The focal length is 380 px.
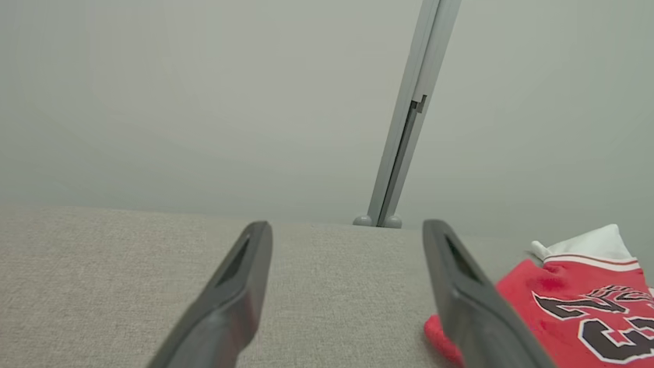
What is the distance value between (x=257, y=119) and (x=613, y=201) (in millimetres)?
883

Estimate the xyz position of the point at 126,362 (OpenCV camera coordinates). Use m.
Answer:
(-0.128, 0.114, 0.244)

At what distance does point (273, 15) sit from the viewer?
2.038 ft

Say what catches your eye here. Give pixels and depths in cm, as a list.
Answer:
- garment (597, 359): 24.8 cm

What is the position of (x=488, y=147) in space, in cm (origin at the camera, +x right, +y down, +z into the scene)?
(34.2, -7.9, 79.2)

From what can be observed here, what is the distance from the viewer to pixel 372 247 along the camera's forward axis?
0.44m

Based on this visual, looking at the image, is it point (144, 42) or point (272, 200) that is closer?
point (144, 42)

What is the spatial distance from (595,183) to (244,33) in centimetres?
84.7

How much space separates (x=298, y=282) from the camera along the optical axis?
351 mm

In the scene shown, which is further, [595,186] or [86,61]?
[595,186]

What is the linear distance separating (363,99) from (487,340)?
662mm

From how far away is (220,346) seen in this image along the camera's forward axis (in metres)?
0.07

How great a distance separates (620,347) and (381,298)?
7.44 inches

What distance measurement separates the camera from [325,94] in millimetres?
687

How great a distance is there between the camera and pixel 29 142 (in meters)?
0.63

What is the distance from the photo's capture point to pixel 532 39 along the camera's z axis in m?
0.71

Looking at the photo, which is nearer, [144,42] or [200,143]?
[144,42]

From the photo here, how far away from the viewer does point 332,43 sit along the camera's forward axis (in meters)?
0.65
